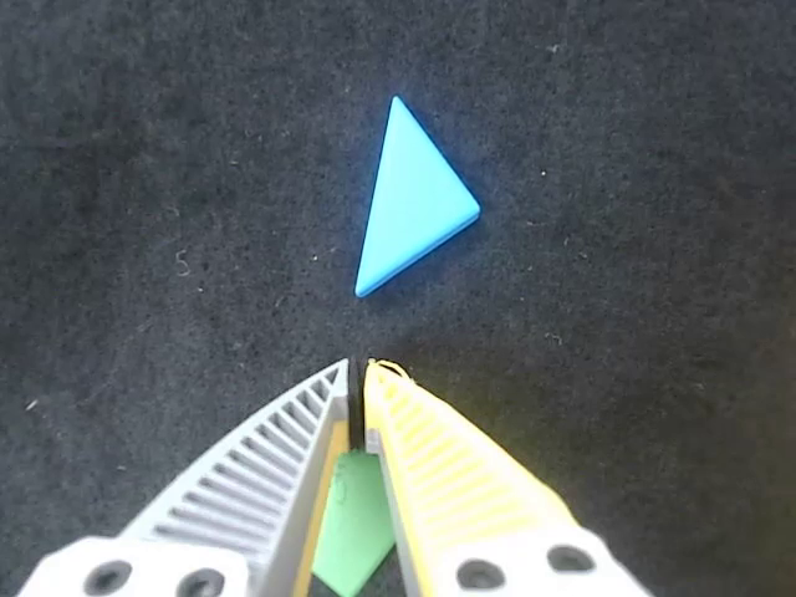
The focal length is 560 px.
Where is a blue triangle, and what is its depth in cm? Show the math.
Location: (411, 199)
Endpoints: (372, 195), (478, 216)
Apparent size = √((478 - 372)² + (216 - 195)²) = 108 px
Physical size ≈ 2.4 cm
Distance = focal length · physical size / apparent size = 560 · 2.4 / 108 = 12.4 cm
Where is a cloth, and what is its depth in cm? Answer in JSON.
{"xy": [151, 151], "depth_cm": 14.2}
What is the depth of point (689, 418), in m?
0.13
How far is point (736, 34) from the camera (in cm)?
13.1
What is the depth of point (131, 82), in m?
0.14
